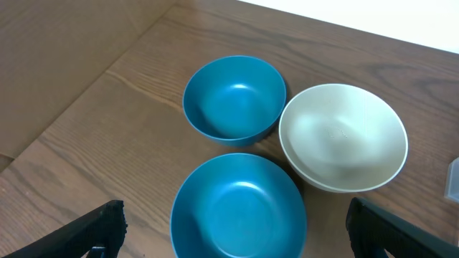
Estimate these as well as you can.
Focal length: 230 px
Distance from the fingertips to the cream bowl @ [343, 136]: 34.7 centimetres.
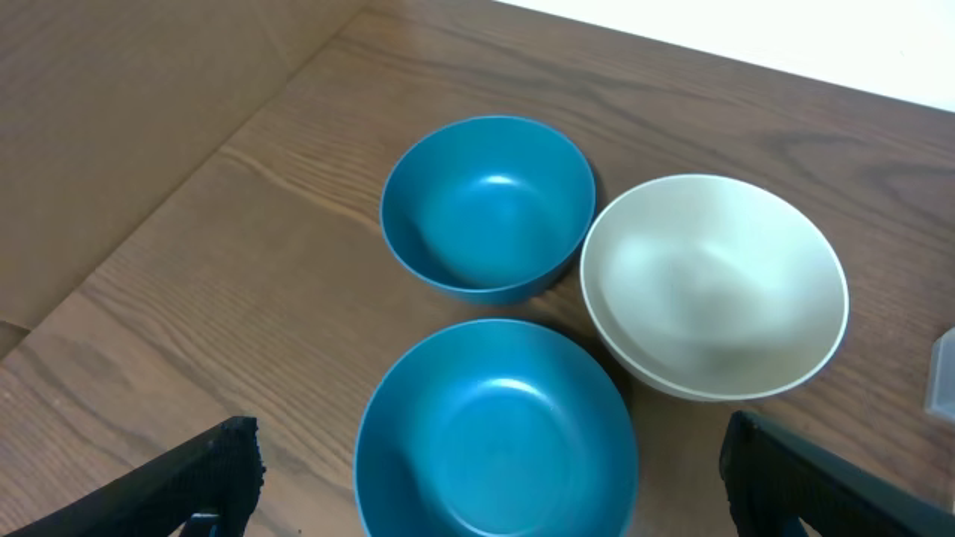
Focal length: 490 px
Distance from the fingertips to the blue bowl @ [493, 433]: 26.4 centimetres.
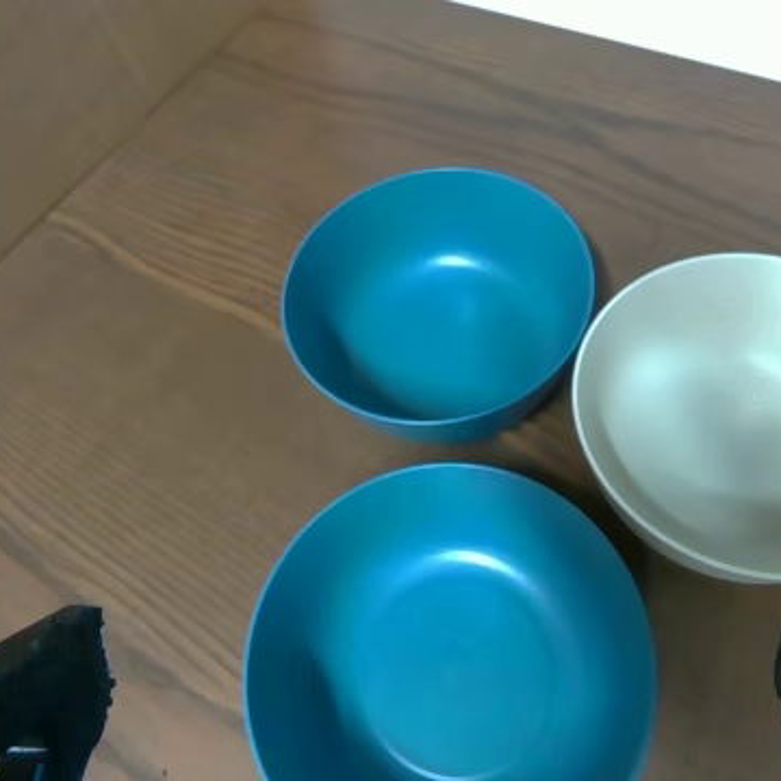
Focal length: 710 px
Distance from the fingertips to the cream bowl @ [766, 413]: 34.6 centimetres.
